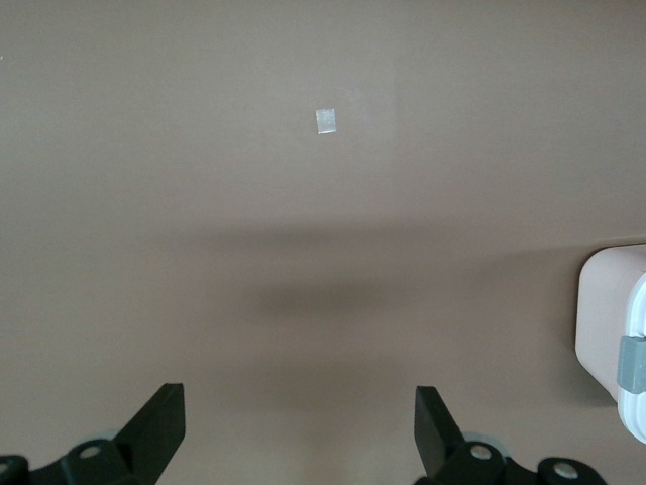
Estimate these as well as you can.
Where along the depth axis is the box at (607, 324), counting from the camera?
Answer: About 48.5 cm from the camera.
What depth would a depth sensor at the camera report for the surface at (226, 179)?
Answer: That's 52.6 cm.
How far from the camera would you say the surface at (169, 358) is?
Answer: The camera is 58.7 cm from the surface at (169, 358).
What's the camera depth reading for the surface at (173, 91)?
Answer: Its depth is about 50.0 cm.
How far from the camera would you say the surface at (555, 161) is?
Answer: I'd estimate 52.2 cm.
